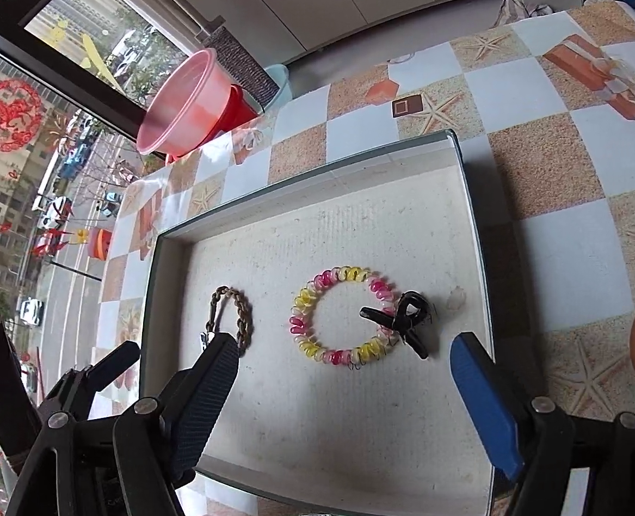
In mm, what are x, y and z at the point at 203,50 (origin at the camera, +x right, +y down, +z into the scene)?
(-372, -643, 862)

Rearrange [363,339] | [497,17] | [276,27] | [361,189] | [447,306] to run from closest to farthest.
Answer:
[447,306]
[363,339]
[361,189]
[497,17]
[276,27]

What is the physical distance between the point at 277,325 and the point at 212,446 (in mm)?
125

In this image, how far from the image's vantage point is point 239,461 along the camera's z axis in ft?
0.721

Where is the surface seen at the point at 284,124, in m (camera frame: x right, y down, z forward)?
(-0.034, -0.132, 0.315)

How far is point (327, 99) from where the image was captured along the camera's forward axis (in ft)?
0.962

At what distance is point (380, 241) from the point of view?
0.692 feet

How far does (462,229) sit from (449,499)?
0.516 ft

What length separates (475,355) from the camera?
0.094 m

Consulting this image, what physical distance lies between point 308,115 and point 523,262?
232 mm

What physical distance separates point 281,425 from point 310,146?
0.739 ft

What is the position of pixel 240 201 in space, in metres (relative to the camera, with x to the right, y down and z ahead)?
(-0.061, -0.044, 0.256)

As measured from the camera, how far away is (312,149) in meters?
0.278

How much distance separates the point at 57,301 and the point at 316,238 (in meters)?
4.168

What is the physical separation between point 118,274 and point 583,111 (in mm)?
533

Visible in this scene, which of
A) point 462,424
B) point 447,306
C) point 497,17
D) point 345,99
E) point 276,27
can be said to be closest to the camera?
point 462,424

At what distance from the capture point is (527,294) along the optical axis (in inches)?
6.03

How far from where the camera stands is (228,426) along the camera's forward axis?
9.21 inches

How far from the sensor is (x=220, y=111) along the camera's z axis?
34.36 inches

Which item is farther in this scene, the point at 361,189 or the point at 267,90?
the point at 267,90

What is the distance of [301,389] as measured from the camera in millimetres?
208

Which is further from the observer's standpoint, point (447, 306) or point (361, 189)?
point (361, 189)
